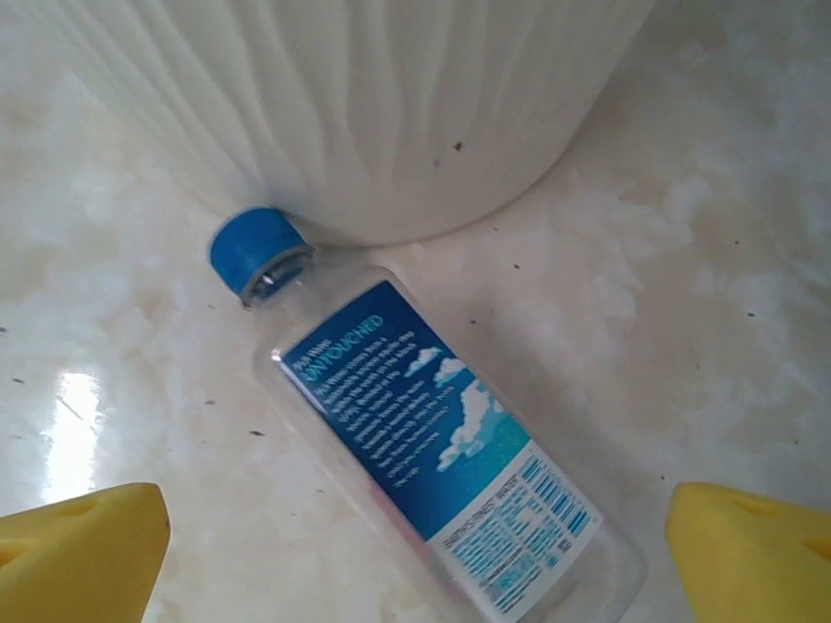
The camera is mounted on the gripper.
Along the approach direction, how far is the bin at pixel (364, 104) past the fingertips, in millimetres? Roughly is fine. About 65 millimeters
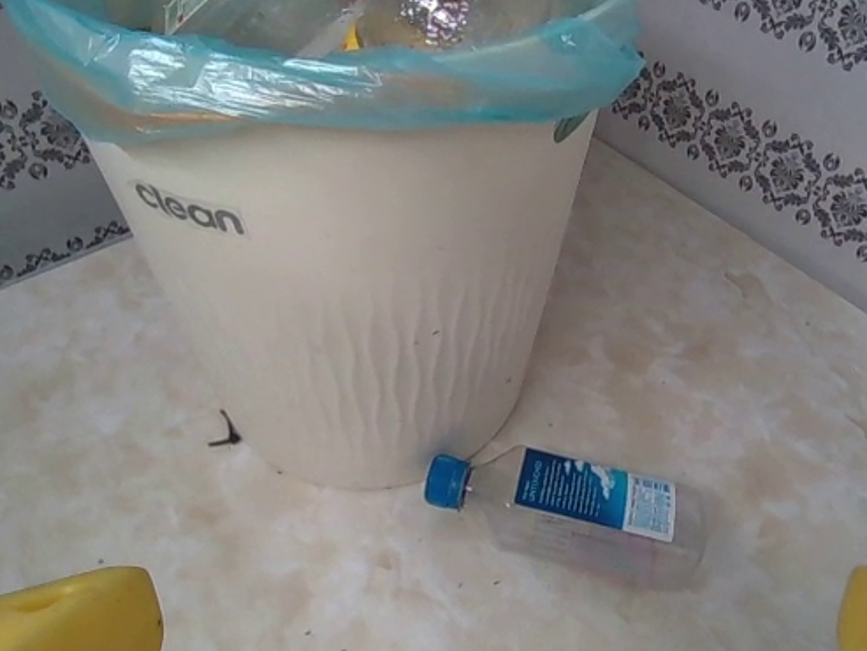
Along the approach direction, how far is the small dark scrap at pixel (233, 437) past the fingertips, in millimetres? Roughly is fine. About 318 millimeters
